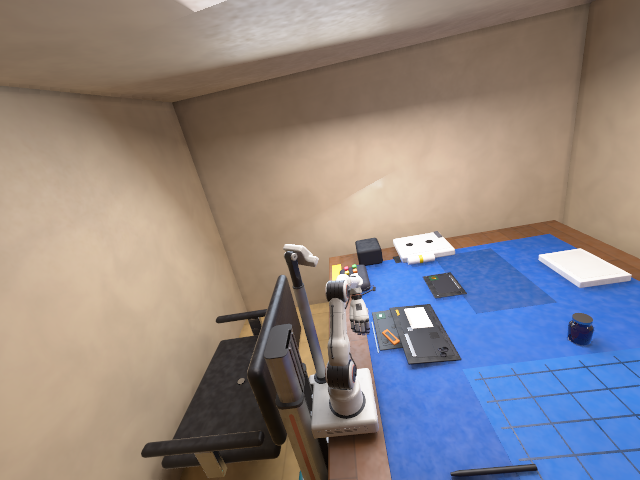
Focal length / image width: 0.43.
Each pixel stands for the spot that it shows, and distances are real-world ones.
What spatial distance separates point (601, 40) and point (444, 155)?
4.565 feet

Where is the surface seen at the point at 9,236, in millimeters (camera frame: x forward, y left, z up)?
(1253, 1344, 15)

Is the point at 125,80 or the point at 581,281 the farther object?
the point at 581,281

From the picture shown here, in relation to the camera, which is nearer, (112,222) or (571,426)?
(571,426)

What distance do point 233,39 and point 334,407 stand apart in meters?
1.775

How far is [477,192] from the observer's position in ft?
9.829

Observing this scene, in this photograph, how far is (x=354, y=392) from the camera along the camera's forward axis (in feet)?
4.139

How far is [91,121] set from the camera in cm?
178.8

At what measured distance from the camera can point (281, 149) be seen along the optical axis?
2890mm

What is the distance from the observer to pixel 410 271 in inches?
95.60

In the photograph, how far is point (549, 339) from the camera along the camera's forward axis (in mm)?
1542

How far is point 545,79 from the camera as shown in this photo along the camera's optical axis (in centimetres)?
258.6

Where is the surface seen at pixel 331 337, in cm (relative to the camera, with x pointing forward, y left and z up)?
(125.6, -5.0, -42.3)

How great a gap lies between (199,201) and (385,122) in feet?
6.563

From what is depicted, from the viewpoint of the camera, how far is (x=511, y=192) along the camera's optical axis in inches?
117.53

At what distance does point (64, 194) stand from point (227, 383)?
1.528 meters

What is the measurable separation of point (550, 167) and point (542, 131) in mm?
378

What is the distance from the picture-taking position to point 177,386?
2145mm

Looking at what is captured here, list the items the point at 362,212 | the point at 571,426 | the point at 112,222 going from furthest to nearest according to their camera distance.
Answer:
the point at 362,212, the point at 112,222, the point at 571,426

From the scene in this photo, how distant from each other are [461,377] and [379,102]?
2.339 m

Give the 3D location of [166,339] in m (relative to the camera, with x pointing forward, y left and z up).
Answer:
(2.116, 1.122, -0.727)

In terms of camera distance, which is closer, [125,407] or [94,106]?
[125,407]

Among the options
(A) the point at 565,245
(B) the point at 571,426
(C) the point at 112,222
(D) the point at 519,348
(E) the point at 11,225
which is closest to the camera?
(B) the point at 571,426
